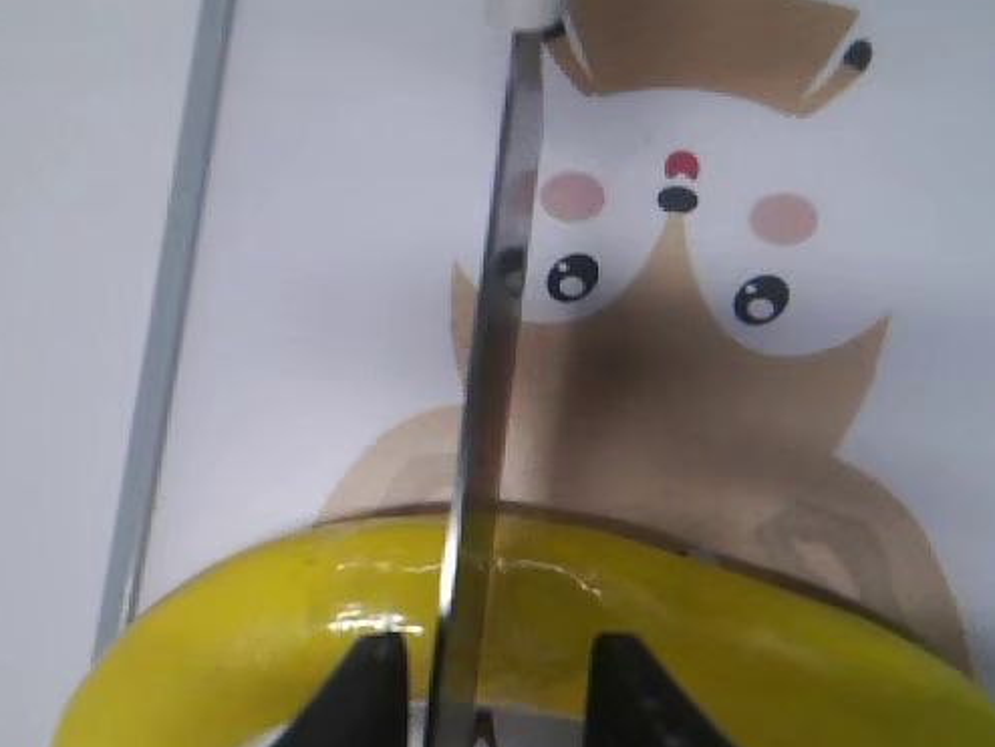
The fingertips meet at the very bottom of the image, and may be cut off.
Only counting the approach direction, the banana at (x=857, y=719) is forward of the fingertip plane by 0.034 m.
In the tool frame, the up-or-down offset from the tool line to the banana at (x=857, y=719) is 0.024 m down.
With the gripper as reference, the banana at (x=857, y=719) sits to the right.
